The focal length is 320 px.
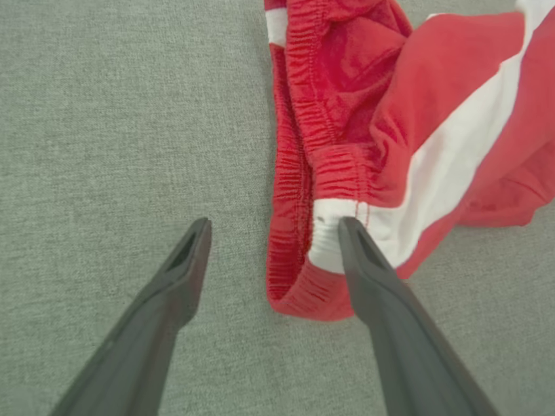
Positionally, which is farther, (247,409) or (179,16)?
(179,16)

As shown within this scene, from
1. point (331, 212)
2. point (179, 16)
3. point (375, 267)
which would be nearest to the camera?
point (375, 267)

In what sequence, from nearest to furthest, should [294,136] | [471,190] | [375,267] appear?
[375,267]
[471,190]
[294,136]

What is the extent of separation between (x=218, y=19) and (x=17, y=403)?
220mm

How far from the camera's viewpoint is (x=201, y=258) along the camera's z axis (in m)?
0.093

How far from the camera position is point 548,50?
16.4cm

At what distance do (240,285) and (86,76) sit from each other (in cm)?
13.4

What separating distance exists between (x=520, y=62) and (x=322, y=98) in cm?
9.4

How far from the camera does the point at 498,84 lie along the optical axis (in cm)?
13.8

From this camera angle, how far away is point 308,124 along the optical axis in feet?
0.534

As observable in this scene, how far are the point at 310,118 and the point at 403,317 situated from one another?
117mm

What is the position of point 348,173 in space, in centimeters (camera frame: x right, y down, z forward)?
(2.6, -1.2, 11.7)

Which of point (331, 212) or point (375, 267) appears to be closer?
point (375, 267)

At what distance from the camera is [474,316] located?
0.178 m

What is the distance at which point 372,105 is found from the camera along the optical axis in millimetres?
162

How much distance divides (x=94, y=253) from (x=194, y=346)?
6.1 centimetres

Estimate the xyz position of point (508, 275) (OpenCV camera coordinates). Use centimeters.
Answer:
(14.2, 4.1, 19.1)

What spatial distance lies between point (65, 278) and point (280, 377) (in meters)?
0.105

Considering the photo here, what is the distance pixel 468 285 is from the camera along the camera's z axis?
18.2cm

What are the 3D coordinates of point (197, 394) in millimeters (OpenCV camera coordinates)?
(-35, 82, 134)

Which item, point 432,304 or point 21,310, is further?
point 432,304

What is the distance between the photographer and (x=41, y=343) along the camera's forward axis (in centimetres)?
12.4

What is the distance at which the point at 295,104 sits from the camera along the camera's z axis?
166 millimetres
